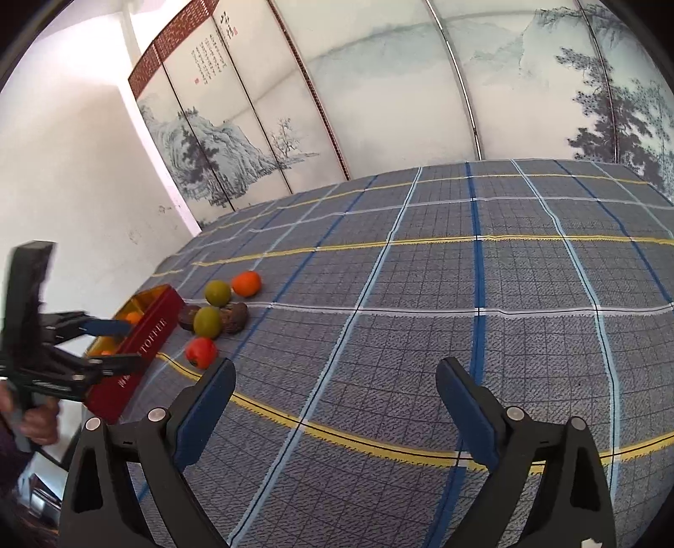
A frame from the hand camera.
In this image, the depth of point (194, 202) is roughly one thousand six hundred fifty-nine millimetres.
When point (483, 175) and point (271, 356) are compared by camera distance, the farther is point (483, 175).
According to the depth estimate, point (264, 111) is nine hundred ninety-eight millimetres from the camera.
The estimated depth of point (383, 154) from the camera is eight hundred thirteen millimetres.
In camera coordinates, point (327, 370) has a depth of one hundred eighty-seven millimetres.
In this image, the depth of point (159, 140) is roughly one thousand three hundred forty-two millimetres.
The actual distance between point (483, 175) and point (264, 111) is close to one thousand seventy-six millimetres.
